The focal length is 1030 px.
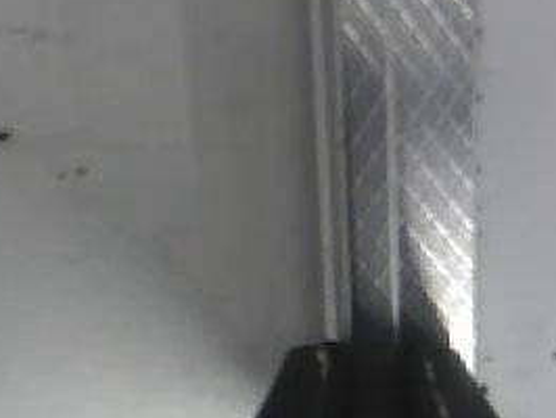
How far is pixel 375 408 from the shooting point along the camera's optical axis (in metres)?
0.118

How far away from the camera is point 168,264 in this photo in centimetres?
12.3

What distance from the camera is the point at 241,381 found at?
13.0 cm

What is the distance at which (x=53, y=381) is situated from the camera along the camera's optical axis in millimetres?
125

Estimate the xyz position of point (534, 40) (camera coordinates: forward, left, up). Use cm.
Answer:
(11.8, -3.0, 2.0)

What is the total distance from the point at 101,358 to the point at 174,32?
4.0cm

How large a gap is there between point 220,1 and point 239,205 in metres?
0.024

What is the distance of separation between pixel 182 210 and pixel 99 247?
0.034ft

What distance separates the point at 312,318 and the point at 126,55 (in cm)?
4.0

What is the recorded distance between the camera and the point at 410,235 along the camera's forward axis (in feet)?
0.375

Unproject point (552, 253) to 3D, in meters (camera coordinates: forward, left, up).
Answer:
(0.127, -0.034, -0.006)

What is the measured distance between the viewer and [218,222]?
0.403 feet

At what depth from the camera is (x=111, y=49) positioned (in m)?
0.114

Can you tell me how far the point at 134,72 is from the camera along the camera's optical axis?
11.6 cm

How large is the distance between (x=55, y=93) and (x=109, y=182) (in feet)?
0.039

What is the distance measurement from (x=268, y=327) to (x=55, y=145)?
34 mm

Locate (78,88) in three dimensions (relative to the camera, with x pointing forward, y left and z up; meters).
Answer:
(0.115, 0.022, 0.013)

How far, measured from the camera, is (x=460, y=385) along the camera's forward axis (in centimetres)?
10.5
